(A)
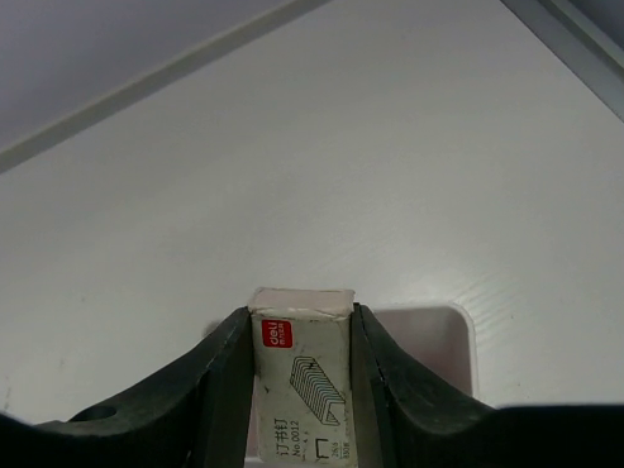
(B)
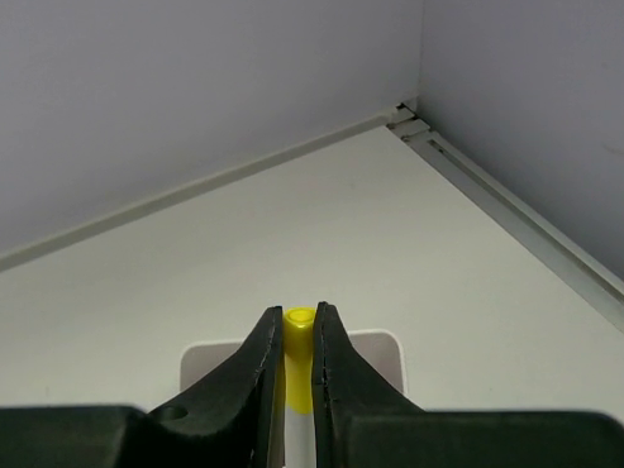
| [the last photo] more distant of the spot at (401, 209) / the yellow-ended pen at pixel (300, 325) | spot at (401, 209) |
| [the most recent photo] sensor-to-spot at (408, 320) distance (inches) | 14.7 |
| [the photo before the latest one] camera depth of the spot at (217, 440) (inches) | 3.2 |
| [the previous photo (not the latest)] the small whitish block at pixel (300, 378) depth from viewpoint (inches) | 5.3 |
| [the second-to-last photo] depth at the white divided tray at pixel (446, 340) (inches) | 6.9 |
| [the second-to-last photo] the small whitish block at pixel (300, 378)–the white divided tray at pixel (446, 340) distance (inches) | 2.6 |
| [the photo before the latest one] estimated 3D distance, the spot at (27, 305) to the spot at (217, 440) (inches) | 13.1 |
